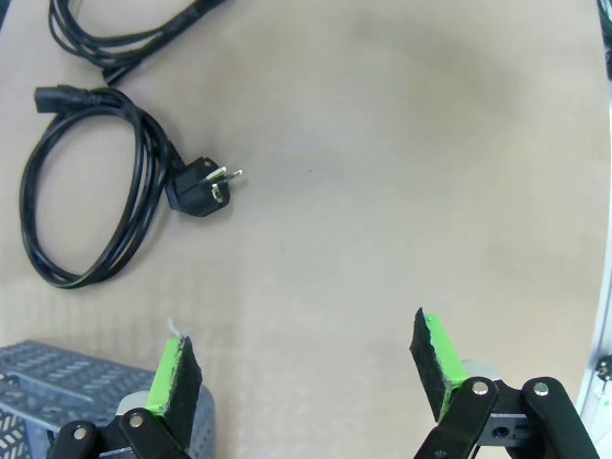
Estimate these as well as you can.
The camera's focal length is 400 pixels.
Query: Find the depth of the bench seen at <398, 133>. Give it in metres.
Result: 0.276 m.
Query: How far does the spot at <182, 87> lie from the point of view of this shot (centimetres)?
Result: 28.4 cm.
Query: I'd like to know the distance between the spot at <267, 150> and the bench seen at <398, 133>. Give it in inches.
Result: 3.7 in.
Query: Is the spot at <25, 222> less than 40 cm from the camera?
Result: Yep.
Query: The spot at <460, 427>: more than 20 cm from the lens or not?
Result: Nope.
